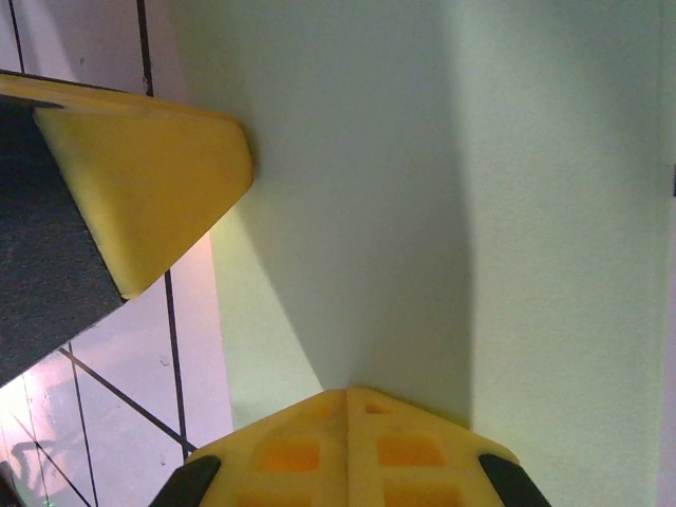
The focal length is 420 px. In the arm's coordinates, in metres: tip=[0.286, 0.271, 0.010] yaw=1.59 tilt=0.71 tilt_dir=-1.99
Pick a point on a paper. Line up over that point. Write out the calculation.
Paper: at (423, 190)
Going straight down, the gripper lands at: (352, 407)
Offset right in the image ≈ 0.017 m
Offset up in the image ≈ 0.049 m
Image right, in the arm's axes = (cos(yaw), sin(yaw)) = (cos(1.59), sin(1.59)) = (-0.019, 1.000)
Image up, in the arm's axes = (-sin(yaw), cos(yaw)) = (-1.000, -0.019)
Move = offset right * image right + offset up * image up = 0.017 * (-0.019, 1.000) + 0.049 * (-1.000, -0.019) = (-0.049, 0.016) m
New position = tip + move = (0.286, 0.271) + (-0.049, 0.016) = (0.237, 0.287) m
Length of the move = sqrt((-0.049)^2 + 0.016^2) = 0.052 m
Already lined up (within 0.02 m)? 0.052 >= 0.02, so no
